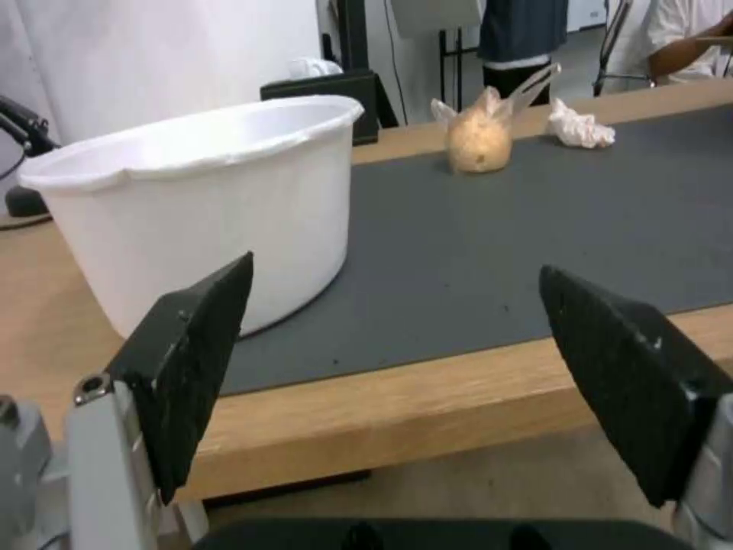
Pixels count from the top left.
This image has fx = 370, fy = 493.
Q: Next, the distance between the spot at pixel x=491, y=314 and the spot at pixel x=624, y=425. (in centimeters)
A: 15.3 centimeters
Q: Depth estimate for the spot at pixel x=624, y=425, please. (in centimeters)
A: 9.0 centimeters
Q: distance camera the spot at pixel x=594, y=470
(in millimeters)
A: 1049 millimeters
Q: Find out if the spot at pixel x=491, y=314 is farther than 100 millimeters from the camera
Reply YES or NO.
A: YES
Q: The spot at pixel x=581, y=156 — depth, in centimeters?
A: 46.5 centimeters
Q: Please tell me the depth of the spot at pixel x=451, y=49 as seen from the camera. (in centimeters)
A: 256.4 centimeters
